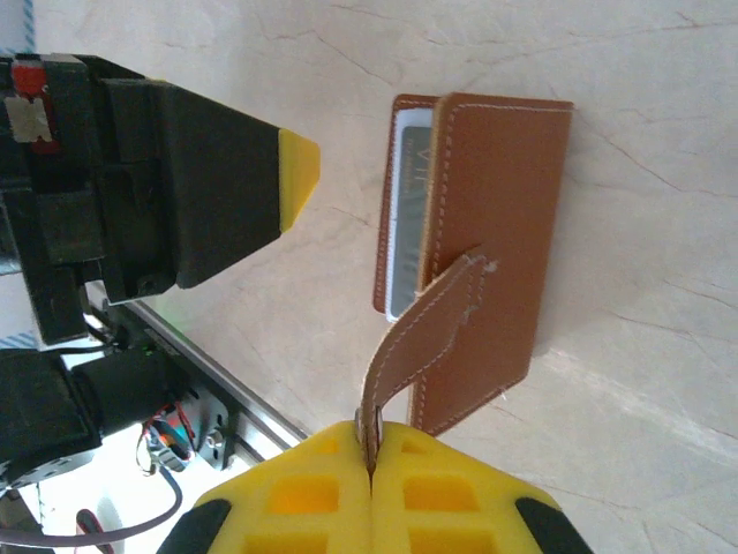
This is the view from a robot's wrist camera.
nearer to lens (the spot at (384,24) / the spot at (258,339)): the spot at (384,24)
estimated depth of the spot at (655,319): 164 mm
the spot at (232,132) camera range: 132 mm
deeper of the spot at (474,470) and the spot at (99,474): the spot at (99,474)
the spot at (705,225) depth: 150 mm
